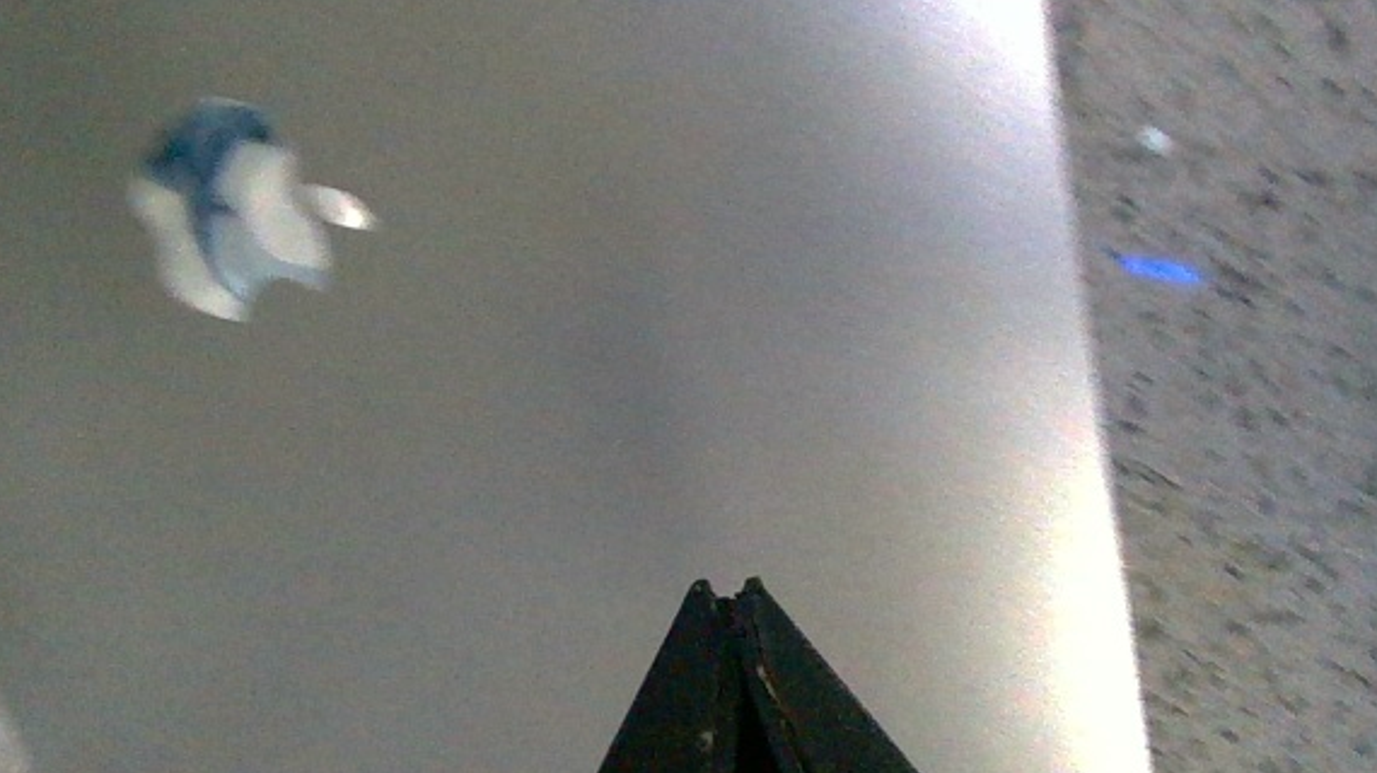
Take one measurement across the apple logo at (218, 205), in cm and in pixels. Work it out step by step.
Physical size ≈ 3.2 cm
Opposite edges: (153, 146), (309, 287)
Size in the image = sqrt((309 - 153)^2 + (287 - 146)^2) = 210 px
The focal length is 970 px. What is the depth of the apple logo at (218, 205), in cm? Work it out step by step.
Depth = focal length * physical size / size in the image = 970 * 3.2 / 210 = 14.8 cm
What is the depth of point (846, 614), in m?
0.135
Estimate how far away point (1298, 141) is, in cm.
10.8
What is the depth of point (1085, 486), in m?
0.121
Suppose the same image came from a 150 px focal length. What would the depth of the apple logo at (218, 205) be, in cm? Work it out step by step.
Depth = focal length * physical size / size in the image = 150 * 3.2 / 210 = 2.3 cm
